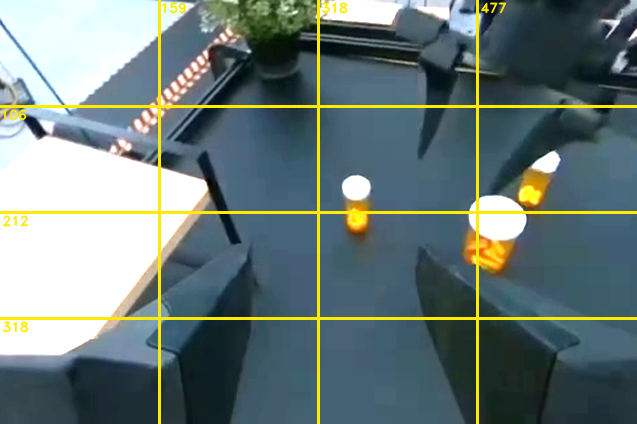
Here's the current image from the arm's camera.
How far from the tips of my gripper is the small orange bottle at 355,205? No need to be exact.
It's 33 centimeters.
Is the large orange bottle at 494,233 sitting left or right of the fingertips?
Right!
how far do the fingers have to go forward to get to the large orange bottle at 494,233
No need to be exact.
The large orange bottle at 494,233: 23 centimeters.
